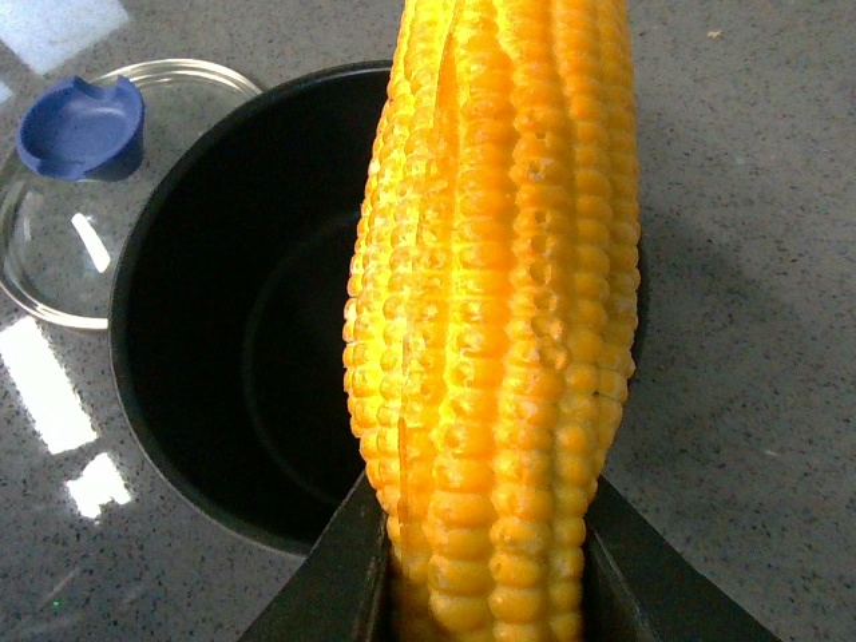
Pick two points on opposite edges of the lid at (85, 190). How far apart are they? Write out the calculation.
Actual size ≈ 16.4 cm
Endpoints: (15, 298), (172, 59)
Size in the image = √((172 - 15)² + (298 - 59)²) = 286 px
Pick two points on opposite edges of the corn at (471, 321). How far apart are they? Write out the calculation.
Actual size ≈ 4.6 cm
Endpoints: (345, 321), (635, 321)
Size in the image = 635 - 345 = 290 px
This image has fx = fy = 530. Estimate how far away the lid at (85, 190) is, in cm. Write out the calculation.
Distance = focal length · actual size / size in the image = 530 · 16.4 / 286 = 30.4 cm
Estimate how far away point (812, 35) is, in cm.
29.4
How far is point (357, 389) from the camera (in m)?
0.08
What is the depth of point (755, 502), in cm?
21.2
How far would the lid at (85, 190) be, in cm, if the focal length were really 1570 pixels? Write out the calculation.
Distance = focal length · actual size / size in the image = 1570 · 16.4 / 286 = 90.0 cm
